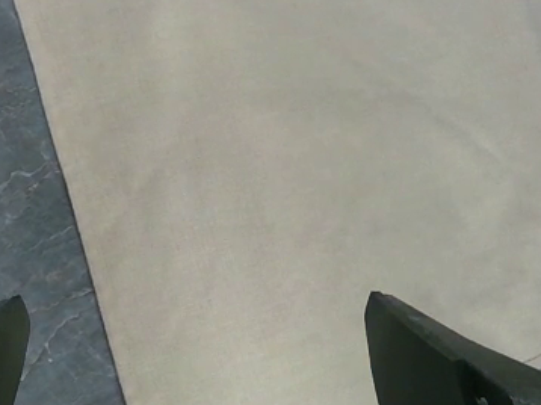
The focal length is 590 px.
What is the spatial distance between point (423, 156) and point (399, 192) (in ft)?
0.120

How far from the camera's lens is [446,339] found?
0.371ft

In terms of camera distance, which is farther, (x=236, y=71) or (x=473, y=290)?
(x=473, y=290)

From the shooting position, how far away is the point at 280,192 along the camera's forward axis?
41.5 cm

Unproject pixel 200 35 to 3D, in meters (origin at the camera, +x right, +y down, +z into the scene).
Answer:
(-0.049, -0.113, 0.407)

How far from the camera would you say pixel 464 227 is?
18.60 inches

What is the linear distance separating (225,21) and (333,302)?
20.9cm

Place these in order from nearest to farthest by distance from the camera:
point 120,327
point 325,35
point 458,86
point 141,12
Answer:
point 120,327 < point 141,12 < point 325,35 < point 458,86

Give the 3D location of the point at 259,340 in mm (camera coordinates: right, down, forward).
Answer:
(-8, 93, 395)

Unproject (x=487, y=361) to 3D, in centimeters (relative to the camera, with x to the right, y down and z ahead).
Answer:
(3.6, 2.7, 10.1)

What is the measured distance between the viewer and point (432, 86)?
0.477m

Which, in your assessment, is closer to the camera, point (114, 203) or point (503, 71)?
point (114, 203)

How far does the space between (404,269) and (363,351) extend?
0.068 meters

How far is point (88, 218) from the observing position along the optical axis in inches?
14.24

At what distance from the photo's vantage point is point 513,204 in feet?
1.619

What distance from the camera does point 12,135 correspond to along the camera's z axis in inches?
13.82

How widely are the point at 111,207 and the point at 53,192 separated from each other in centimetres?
3.7

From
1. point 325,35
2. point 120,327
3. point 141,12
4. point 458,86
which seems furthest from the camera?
point 458,86

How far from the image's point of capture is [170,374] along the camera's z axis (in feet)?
1.210

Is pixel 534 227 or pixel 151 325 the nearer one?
pixel 151 325

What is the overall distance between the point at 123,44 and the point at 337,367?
0.263 meters

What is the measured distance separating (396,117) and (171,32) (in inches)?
7.03

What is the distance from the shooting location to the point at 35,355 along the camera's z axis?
33.9 cm
